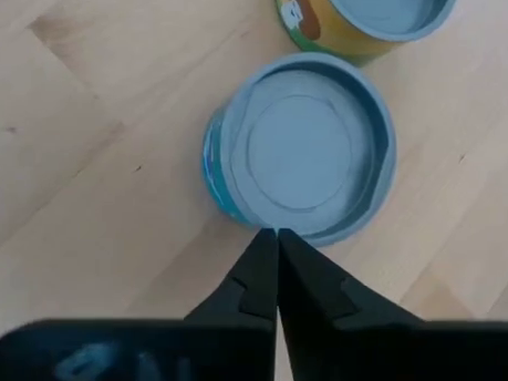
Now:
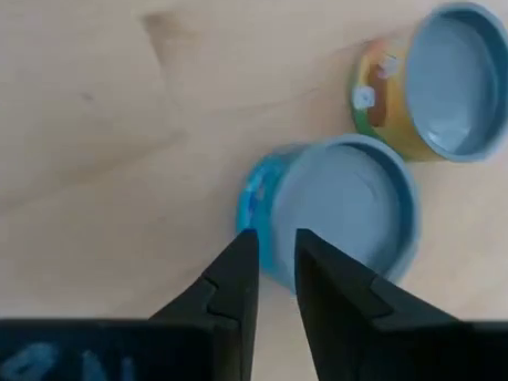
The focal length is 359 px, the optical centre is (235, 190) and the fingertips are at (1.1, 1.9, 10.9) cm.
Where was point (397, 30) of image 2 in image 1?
out of view
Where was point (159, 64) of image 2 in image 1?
[67, 66]
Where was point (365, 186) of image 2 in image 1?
[323, 106]
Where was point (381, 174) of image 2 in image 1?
[336, 88]
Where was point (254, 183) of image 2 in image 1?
[206, 145]
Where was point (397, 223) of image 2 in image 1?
[370, 130]
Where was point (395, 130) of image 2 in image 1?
[335, 36]
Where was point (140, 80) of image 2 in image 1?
[54, 90]
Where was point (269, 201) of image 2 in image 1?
[218, 160]
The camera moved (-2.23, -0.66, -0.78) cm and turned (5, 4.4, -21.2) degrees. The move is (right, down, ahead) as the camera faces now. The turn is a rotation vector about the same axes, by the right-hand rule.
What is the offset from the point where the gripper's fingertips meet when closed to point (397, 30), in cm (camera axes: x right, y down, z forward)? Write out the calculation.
In image 1: out of view, so can't triangulate
Depth: about 17.2 cm
Right of the camera = (x - centre x) * depth / focal length = (397 - 235) * 17.2 / 359 = 7.8 cm
Down from the camera = (y - centre y) * depth / focal length = (30 - 190) * 17.2 / 359 = -7.7 cm
From the fingertips = (right, down, depth) - fingertips = (7.8, -7.7, 17.2) - (1.1, 1.9, 10.9) = (6.7, -9.6, 6.3) cm
Between the fingers? no
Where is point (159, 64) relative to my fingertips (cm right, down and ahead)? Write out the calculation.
In image 1: (67, 66)
Lens distortion: small
With the camera's turn undone = (67, 66) rotated by (-5, -4.4, 21.2) degrees = (91, 39)
Parallax in x = 91 - 159 = -68 px
Pixels from centre = 91 - 235 = -144 px
Depth = (focal length * move right - pixels from centre * move ahead) / parallax = (359 * (-2.23) - (-144) * (-0.78)) / (-68) = (-800.57 - 112.32) / (-68) = -912.89 / (-68) = 13.4 cm
Right of the camera = (x - centre x) * depth / focal length = (159 - 235) * 13.4 / 359 = -2.8 cm
Down from the camera = (y - centre y) * depth / focal length = (64 - 190) * 13.4 / 359 = -4.7 cm
From the fingertips = (right, down, depth) - fingertips = (-2.8, -4.7, 13.4) - (1.1, 1.9, 10.9) = (-3.9, -6.6, 2.5) cm
Between the fingers? no
